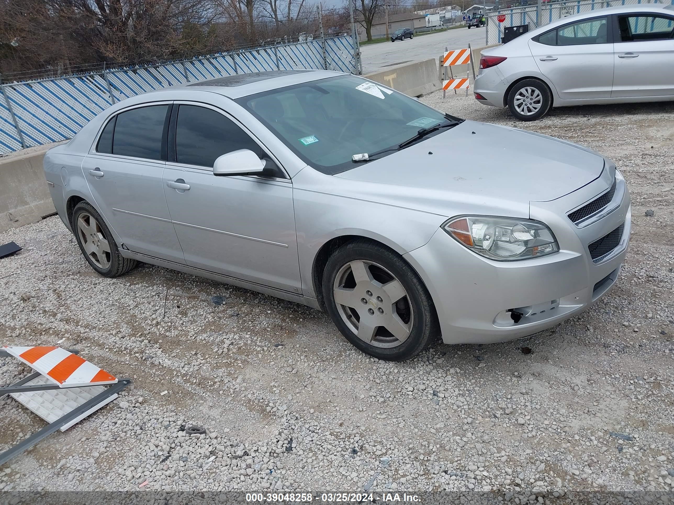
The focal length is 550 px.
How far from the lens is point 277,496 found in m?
2.63

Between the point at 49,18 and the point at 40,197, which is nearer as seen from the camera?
the point at 40,197

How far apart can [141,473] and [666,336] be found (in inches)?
123

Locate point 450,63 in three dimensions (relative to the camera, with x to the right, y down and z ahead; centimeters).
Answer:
(279, -463, 1361)

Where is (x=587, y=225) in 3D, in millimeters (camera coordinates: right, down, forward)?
(1332, -142, 2955)

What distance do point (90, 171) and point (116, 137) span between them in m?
0.42

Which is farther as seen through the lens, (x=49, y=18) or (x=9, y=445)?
(x=49, y=18)

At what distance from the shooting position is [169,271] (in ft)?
18.0

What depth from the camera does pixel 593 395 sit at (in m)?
2.98

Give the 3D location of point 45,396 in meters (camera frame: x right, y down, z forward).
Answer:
(-1.91, 0.94, 3.63)

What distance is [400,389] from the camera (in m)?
3.25

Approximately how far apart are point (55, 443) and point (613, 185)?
365 cm

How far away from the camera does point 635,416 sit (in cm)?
279

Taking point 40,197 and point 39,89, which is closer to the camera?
point 40,197

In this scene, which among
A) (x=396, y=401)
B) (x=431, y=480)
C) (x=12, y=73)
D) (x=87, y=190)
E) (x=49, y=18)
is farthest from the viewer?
(x=49, y=18)

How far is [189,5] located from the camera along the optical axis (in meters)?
18.1

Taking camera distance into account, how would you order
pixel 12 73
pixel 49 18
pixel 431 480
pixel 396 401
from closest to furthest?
pixel 431 480 < pixel 396 401 < pixel 12 73 < pixel 49 18

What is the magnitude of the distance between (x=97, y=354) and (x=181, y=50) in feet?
52.4

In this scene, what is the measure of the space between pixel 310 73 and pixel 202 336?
2264 millimetres

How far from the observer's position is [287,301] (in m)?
4.47

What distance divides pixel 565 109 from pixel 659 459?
8.58m

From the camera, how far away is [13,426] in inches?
134

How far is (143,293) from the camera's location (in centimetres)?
501
